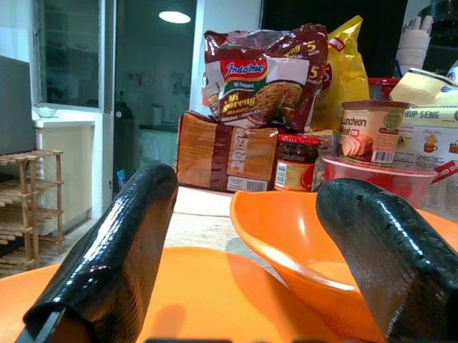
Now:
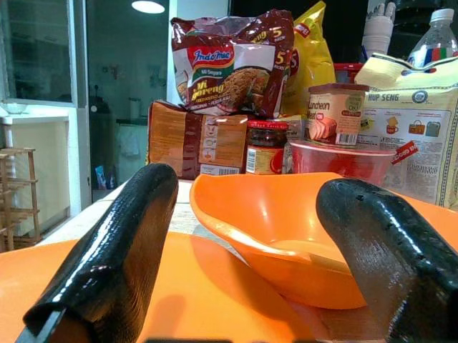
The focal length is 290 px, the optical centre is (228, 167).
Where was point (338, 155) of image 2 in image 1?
[375, 174]
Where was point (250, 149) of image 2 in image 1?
[280, 163]
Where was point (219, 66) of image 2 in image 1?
[251, 79]
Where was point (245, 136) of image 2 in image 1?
[275, 149]
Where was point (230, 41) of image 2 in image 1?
[263, 54]
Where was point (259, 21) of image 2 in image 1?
[293, 35]
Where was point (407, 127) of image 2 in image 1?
[447, 146]
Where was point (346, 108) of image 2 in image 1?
[384, 125]
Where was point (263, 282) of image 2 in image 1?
[308, 309]
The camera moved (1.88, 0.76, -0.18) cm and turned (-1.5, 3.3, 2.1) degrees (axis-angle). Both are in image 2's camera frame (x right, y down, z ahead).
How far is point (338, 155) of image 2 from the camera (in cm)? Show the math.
In image 1: (375, 174)
Lens distortion: small
With the camera's turn undone = (375, 174) rotated by (1.5, -3.3, -2.1) degrees = (355, 161)
Disparity in x = 355 - 338 = 17 px
Pixels from centre = 355 - 228 = 127 px
Depth = (focal length × move right - pixels from centre × move ahead) / disparity = (290 × 1.88 - 127 × (-0.18)) / 17 = (545.2 - (-22.86)) / 17 = 568.06 / 17 = 33.4 cm
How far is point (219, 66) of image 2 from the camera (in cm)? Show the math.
In image 1: (251, 79)
Lens distortion: small
With the camera's turn undone = (251, 79) rotated by (1.5, -3.3, -2.1) degrees = (231, 70)
Disparity in x = 231 - 219 = 12 px
Pixels from centre = 231 - 228 = 3 px
Depth = (focal length × move right - pixels from centre × move ahead) / disparity = (290 × 1.88 - 3 × (-0.18)) / 12 = (545.2 - (-0.54)) / 12 = 545.74 / 12 = 45.5 cm
